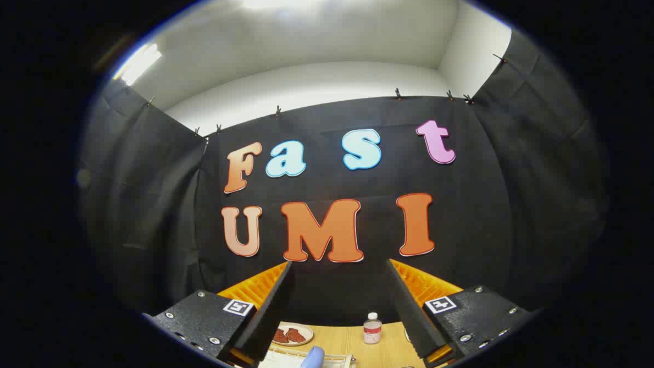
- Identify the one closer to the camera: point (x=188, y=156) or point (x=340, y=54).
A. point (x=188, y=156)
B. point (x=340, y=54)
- A
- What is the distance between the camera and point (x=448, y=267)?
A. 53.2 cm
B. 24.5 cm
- A
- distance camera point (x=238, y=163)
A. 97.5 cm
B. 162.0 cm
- A
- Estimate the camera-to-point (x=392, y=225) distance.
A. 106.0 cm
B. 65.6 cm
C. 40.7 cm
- B
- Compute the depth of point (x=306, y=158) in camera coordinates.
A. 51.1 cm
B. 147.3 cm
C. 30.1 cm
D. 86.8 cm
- D
